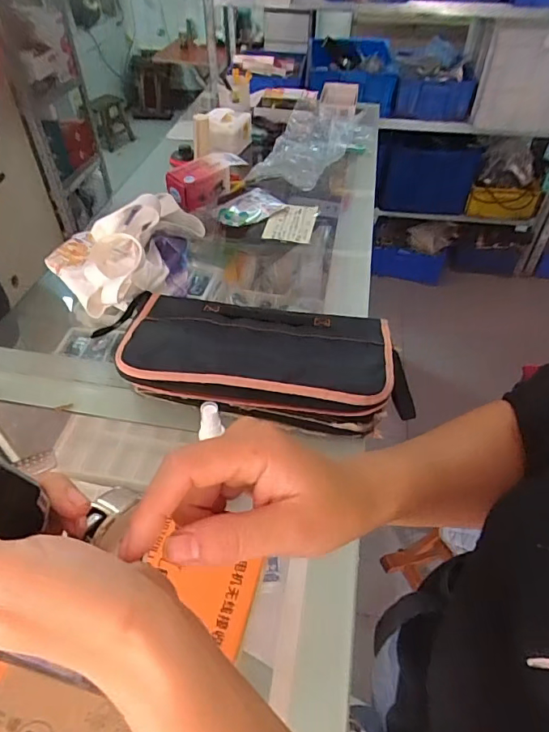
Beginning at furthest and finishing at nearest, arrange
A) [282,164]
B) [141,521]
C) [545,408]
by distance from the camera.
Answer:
[282,164] > [545,408] > [141,521]

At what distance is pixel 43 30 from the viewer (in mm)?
1588

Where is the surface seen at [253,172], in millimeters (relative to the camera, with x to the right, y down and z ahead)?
(-44, -395, 955)

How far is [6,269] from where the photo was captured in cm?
197.1

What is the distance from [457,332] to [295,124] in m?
1.24

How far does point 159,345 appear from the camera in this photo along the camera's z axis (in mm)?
542

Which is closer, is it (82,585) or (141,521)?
(82,585)

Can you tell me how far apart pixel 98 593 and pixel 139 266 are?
55.1 centimetres

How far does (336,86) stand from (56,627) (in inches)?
54.98

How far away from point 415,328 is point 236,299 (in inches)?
51.14

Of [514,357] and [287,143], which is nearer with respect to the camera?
[287,143]

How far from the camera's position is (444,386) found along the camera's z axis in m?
1.91

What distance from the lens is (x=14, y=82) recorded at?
158.1 cm

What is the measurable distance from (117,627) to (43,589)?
0.091ft

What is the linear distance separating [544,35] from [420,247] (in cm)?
80.8

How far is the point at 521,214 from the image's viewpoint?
1.91 metres

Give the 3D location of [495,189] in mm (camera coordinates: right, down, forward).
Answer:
(883, -702, 1868)

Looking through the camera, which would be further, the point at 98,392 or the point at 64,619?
the point at 98,392

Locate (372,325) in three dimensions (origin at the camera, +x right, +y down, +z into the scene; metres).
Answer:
(0.129, -0.053, 0.615)

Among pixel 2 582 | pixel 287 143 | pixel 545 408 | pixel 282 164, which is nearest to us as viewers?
pixel 2 582

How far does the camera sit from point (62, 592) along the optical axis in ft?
0.51

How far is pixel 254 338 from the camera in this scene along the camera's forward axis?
1.871ft

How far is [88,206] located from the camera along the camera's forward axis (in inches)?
86.10
